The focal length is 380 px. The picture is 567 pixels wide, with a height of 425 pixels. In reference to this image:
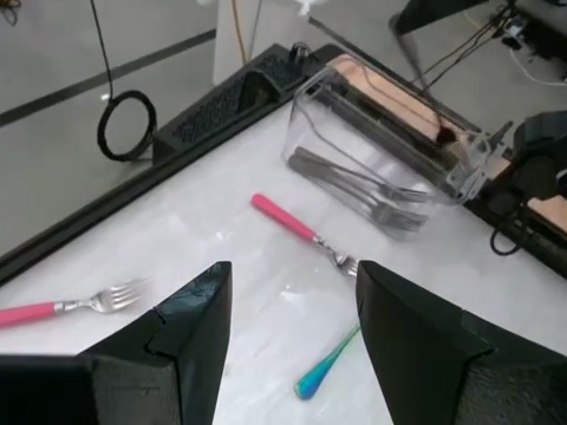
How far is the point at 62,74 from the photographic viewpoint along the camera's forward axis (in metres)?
1.74

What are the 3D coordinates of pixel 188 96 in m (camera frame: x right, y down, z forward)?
(-0.474, -0.578, 1.874)

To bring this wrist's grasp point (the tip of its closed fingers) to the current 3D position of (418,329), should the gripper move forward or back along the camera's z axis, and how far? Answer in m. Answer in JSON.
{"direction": "back", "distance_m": 0.037}

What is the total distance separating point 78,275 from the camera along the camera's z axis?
0.40m

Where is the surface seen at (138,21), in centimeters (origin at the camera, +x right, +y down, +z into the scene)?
(-82.7, -109.0, 212.7)

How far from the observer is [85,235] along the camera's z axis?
42.8cm

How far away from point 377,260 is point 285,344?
177 millimetres

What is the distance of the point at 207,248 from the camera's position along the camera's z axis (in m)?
0.46

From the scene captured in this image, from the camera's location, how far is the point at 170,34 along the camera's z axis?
212.7 cm

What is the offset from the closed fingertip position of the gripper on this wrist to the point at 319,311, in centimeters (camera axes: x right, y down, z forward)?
(3.9, 9.5, 34.2)

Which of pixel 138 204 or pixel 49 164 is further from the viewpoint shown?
pixel 49 164

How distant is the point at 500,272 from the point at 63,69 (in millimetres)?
1981

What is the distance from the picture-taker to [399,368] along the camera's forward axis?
3.18 inches

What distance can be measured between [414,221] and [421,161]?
0.433 feet

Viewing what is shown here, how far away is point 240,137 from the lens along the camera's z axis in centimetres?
58.4

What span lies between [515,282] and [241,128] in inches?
17.86

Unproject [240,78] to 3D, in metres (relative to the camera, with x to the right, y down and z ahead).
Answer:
(-0.128, -0.393, 1.118)

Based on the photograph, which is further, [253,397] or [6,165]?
[6,165]

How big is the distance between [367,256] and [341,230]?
0.05m

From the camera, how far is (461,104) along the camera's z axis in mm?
2440

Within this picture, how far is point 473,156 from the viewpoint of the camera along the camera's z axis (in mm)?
666

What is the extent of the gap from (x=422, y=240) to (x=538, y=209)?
0.23 meters

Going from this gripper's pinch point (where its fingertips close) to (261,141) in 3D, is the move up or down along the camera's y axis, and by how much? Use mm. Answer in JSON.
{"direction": "up", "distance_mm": 130}

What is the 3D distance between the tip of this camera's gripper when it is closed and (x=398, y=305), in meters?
0.04

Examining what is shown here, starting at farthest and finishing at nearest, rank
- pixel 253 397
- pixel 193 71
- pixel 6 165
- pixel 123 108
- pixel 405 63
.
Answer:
pixel 405 63 → pixel 193 71 → pixel 123 108 → pixel 6 165 → pixel 253 397

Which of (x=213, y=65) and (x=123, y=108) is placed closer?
(x=123, y=108)

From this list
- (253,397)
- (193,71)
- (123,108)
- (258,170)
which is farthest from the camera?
(193,71)
